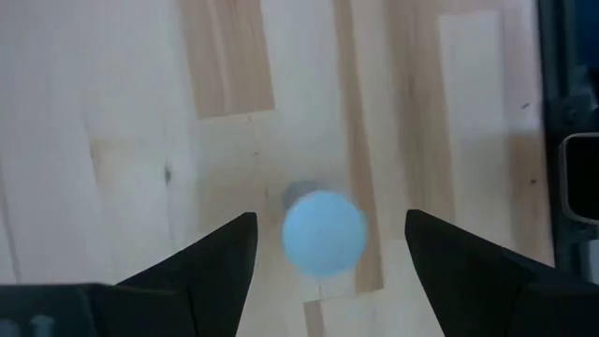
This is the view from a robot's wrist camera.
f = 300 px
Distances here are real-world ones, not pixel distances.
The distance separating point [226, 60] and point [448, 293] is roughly 132 mm.
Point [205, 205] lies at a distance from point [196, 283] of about 92 mm.
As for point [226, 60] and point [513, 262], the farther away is point [226, 60].
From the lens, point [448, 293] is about 79 mm away.
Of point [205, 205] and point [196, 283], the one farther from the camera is point [205, 205].
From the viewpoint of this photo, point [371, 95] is 153 mm away.
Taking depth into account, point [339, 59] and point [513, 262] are 118 mm apart.
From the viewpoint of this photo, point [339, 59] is 151 mm away.
